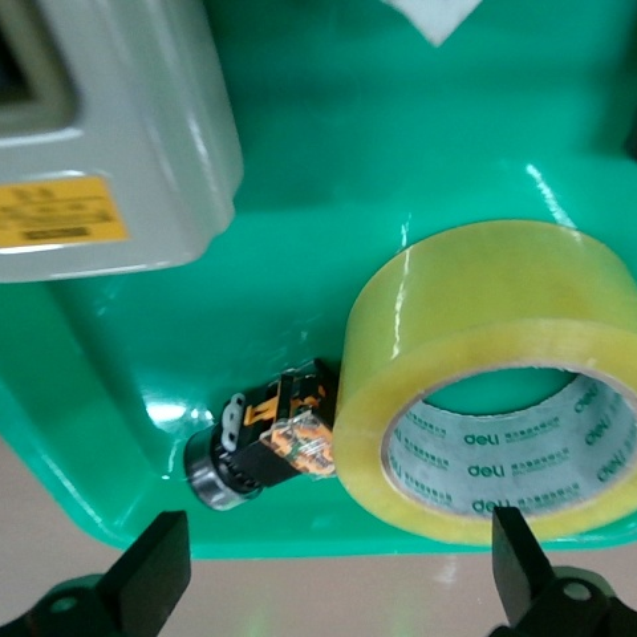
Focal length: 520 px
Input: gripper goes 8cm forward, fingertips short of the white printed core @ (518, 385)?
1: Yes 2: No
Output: 2
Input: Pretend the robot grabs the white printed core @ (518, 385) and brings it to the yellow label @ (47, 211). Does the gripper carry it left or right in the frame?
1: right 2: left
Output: 2
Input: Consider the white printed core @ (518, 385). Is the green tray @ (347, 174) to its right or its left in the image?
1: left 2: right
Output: 1
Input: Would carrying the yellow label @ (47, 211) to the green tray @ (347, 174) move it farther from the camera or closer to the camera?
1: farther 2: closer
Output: 1
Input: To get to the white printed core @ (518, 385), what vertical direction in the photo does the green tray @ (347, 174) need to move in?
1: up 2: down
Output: 2
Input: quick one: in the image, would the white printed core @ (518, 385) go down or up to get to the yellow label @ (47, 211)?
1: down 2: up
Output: 2
